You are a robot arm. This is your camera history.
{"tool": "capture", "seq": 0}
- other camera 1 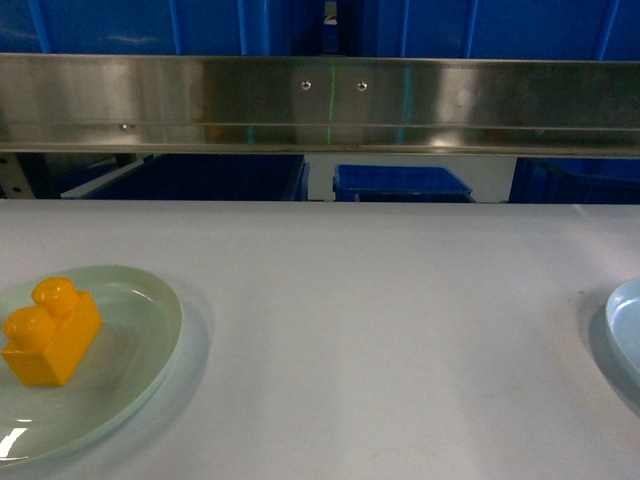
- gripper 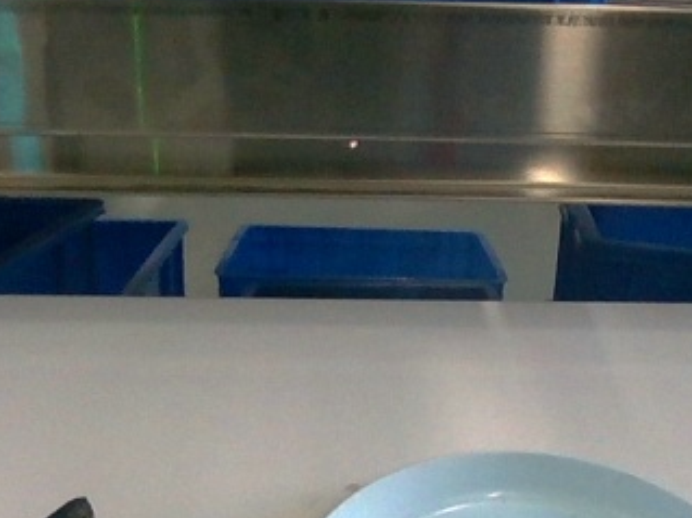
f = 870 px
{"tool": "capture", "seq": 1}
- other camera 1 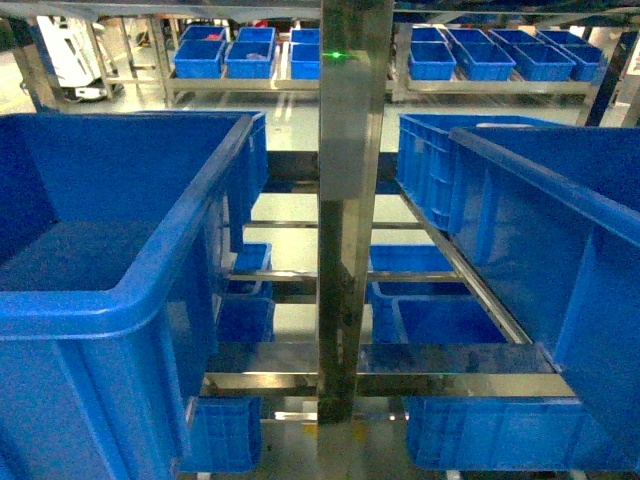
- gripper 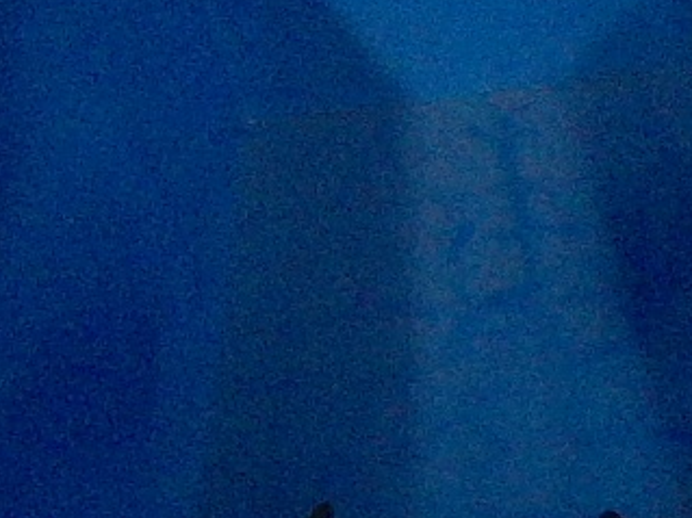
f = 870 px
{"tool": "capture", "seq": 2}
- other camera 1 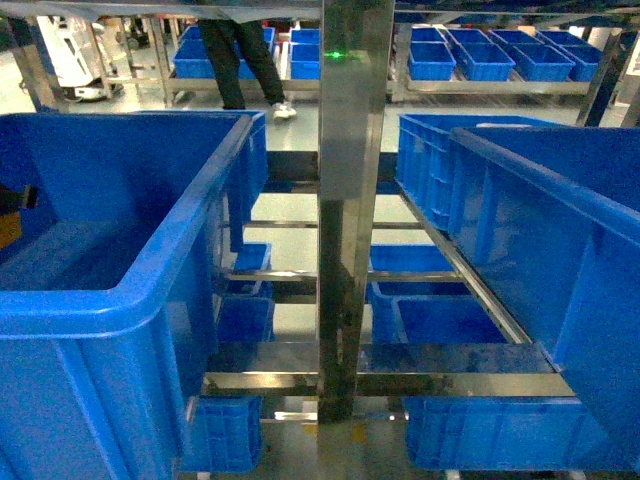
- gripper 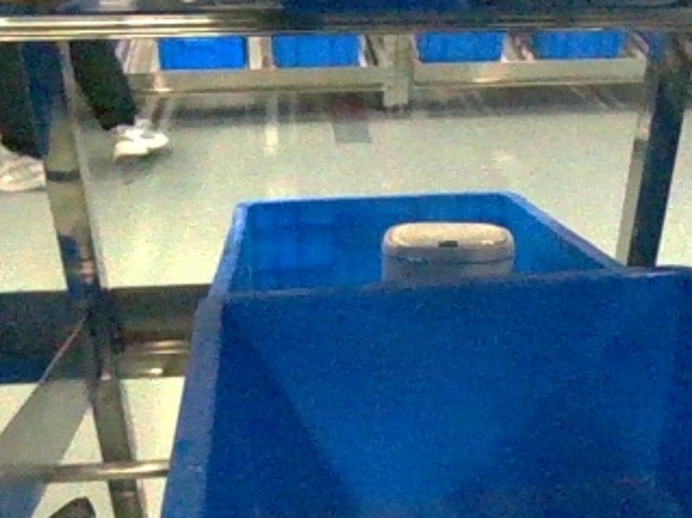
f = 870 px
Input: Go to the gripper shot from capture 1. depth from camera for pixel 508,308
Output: Approx. 31.6 cm.
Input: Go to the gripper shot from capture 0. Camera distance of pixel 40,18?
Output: Approx. 44.9 cm.
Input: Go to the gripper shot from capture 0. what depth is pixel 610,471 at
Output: Approx. 36.4 cm.
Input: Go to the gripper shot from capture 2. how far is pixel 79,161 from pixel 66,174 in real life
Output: Approx. 2.5 cm.
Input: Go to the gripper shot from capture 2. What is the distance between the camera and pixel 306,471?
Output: Approx. 62.2 cm.
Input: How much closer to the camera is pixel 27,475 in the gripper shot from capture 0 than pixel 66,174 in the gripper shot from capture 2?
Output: 56.8 cm.
